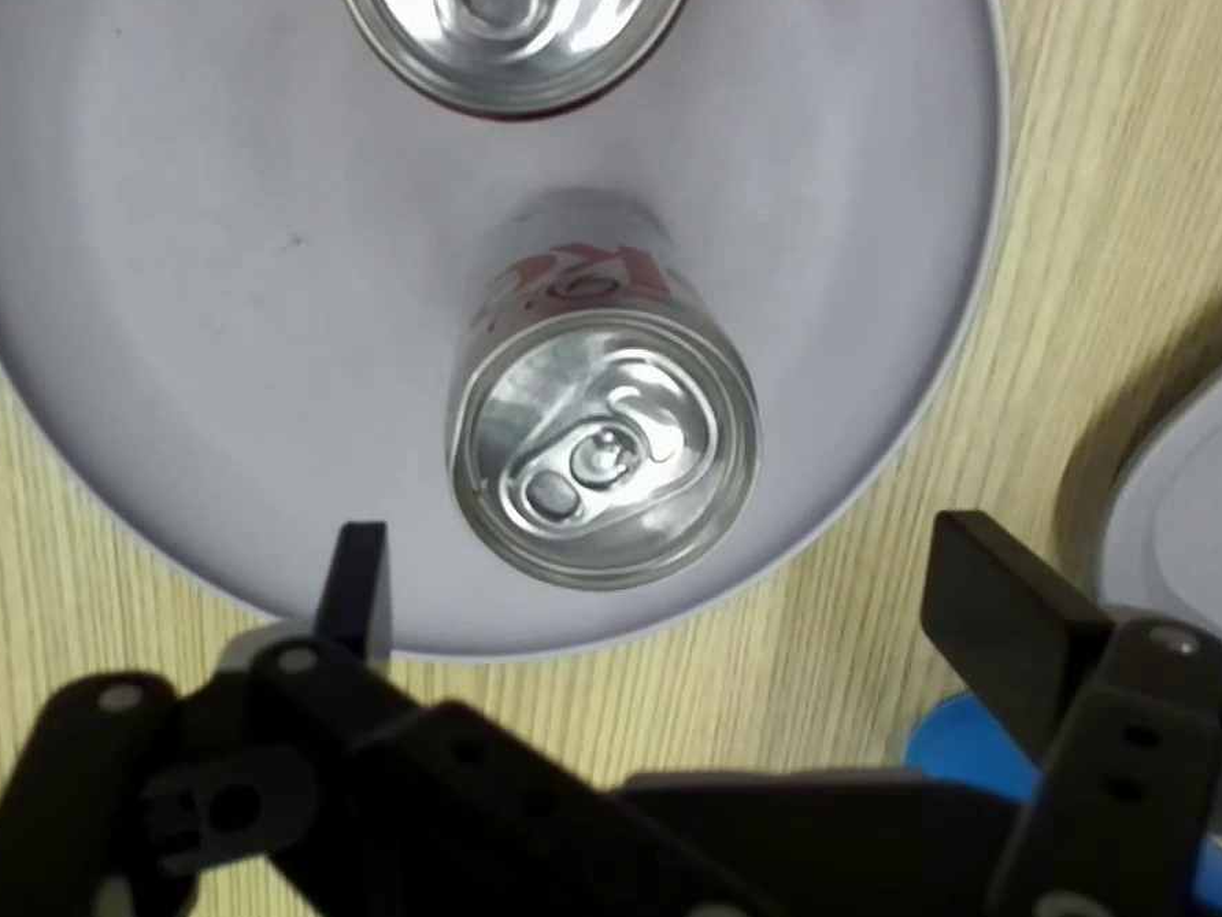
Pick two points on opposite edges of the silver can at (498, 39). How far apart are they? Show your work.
Actual size ~ 4.5 cm
Edge pixels: (366, 39), (659, 39)
Apparent size = 659 - 366 = 293 px
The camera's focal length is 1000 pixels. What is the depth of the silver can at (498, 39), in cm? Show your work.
Distance from the camera = focal length * actual size / apparent size = 1000 * 4.5 / 293 = 15.4 cm
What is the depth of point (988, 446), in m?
0.28
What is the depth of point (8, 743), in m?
0.35
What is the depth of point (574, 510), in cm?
17.7
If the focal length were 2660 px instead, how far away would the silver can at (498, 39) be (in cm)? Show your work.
Distance from the camera = focal length * actual size / apparent size = 2660 * 4.5 / 293 = 40.9 cm
